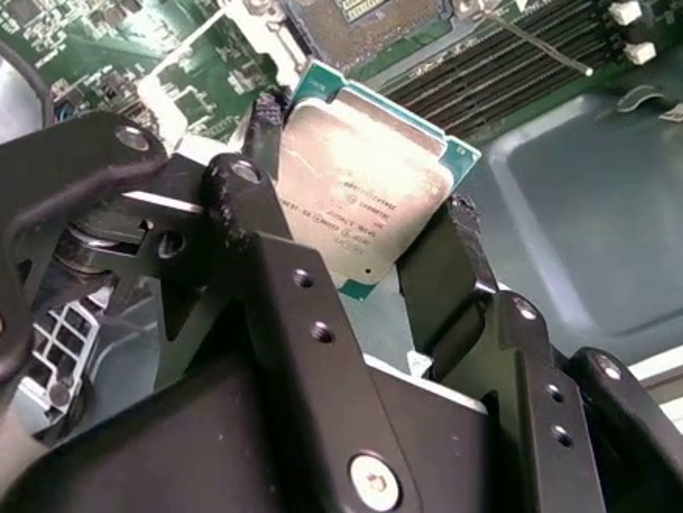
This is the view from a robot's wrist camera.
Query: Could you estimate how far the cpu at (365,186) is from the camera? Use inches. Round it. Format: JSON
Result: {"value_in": 6}
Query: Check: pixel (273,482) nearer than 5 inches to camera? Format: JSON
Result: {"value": true}
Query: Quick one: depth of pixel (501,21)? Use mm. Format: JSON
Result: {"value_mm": 256}
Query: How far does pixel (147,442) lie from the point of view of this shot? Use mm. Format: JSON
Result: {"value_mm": 63}
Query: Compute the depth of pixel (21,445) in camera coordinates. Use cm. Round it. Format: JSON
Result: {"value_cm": 6}
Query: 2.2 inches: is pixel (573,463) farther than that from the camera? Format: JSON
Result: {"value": true}
